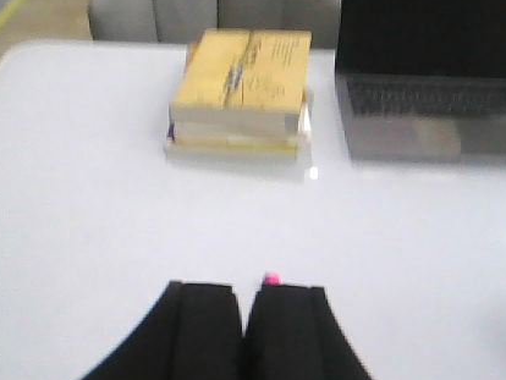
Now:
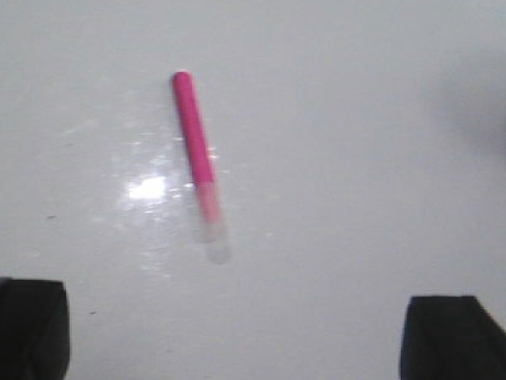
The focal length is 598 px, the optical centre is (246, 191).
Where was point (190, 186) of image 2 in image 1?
hidden
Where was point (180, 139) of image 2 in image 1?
hidden
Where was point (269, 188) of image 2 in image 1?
hidden
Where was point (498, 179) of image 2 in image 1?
out of view
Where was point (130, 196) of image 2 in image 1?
hidden
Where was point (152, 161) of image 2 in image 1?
hidden
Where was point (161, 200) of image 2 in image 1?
hidden
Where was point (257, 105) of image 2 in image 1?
hidden
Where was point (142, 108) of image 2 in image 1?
hidden
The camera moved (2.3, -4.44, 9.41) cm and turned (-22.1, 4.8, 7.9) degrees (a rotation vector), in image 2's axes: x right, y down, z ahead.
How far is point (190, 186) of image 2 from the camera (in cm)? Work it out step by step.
Same point in image 1: hidden, so can't triangulate
Depth ≈ 39.3 cm
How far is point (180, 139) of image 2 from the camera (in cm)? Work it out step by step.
Same point in image 1: hidden, so can't triangulate
Depth ≈ 41.1 cm
